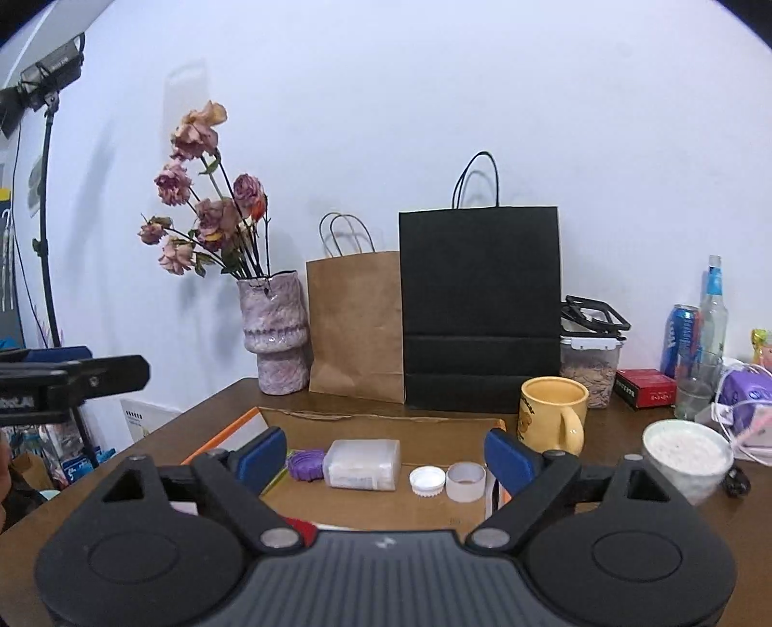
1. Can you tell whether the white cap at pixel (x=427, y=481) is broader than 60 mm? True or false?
False.
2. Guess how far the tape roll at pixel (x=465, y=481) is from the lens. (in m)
The depth is 0.372 m.
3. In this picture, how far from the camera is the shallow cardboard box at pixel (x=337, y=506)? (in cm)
It's 37.3 cm away.
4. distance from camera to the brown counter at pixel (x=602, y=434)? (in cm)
Roughly 44.9 cm from the viewpoint.
